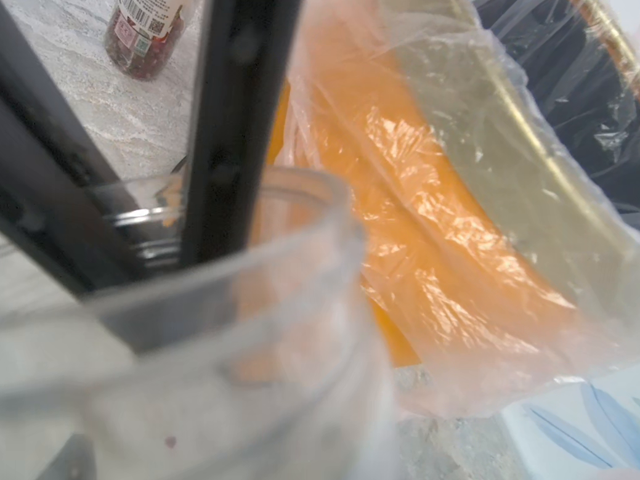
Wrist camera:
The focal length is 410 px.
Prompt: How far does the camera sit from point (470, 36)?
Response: Roughly 16.1cm from the viewpoint.

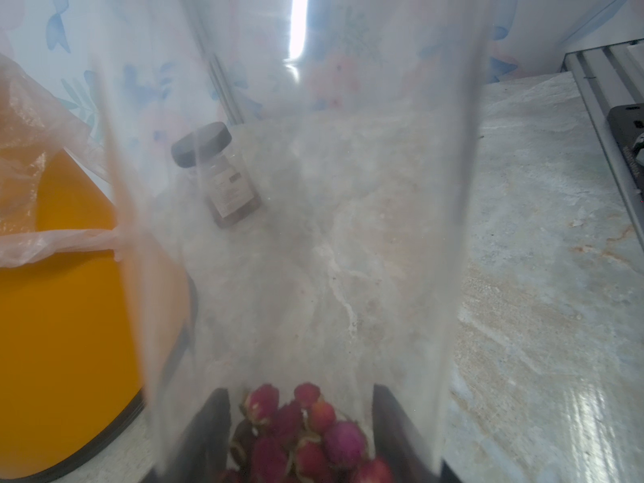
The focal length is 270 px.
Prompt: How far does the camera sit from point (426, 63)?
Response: Roughly 47.1cm from the viewpoint.

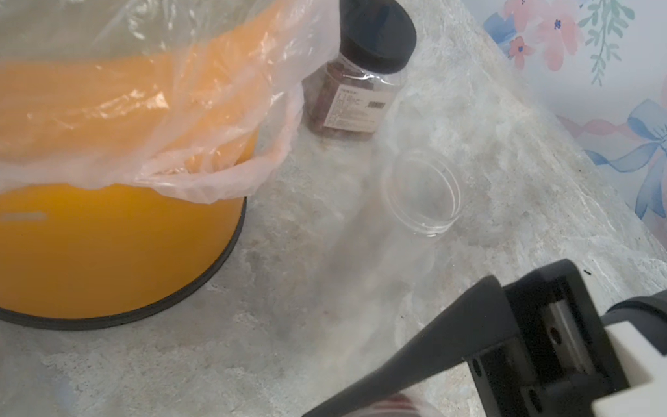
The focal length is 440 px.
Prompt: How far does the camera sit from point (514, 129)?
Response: Roughly 59.6cm from the viewpoint.

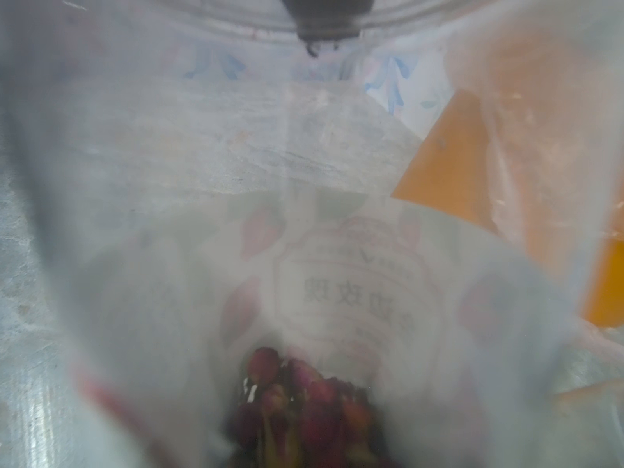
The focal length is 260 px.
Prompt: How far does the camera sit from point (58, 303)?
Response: Roughly 22.3cm from the viewpoint.

